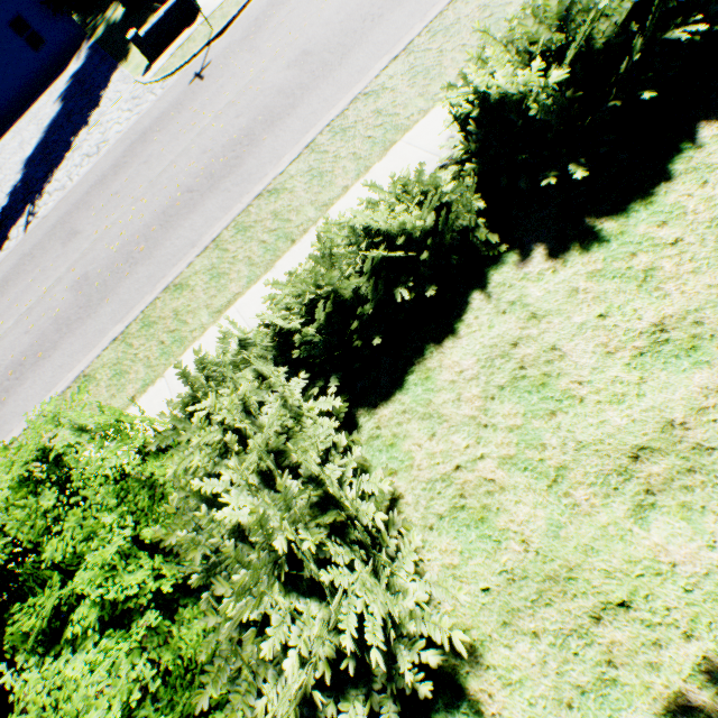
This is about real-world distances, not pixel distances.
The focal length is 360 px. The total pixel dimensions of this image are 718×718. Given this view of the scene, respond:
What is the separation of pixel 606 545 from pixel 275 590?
2.84 metres

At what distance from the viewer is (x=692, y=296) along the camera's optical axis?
3525 millimetres

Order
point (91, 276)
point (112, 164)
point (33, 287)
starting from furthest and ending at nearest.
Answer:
point (112, 164), point (33, 287), point (91, 276)

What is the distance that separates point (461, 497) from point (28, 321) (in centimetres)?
1213

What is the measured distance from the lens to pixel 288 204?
6.72m

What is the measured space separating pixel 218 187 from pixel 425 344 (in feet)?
22.1

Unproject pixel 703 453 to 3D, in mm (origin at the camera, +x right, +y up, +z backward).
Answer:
(2933, -806, -3053)

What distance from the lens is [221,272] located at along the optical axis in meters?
6.80

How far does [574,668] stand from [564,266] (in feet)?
12.6

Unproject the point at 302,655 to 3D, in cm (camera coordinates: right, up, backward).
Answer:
(-44, -232, -281)

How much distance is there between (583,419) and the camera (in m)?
3.52

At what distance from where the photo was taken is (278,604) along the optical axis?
290 cm

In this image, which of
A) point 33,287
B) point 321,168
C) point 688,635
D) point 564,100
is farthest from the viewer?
point 33,287

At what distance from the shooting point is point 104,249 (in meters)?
9.58

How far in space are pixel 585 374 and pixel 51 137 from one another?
2356 cm

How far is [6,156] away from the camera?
1922 centimetres

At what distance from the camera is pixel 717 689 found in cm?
255

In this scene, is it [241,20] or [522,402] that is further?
[241,20]

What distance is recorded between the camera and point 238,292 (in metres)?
6.36

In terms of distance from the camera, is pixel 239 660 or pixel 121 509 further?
pixel 121 509

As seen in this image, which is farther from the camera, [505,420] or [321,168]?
[321,168]

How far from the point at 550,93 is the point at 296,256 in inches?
157

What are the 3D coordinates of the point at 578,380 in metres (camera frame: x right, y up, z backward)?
(2.24, -0.22, -3.66)
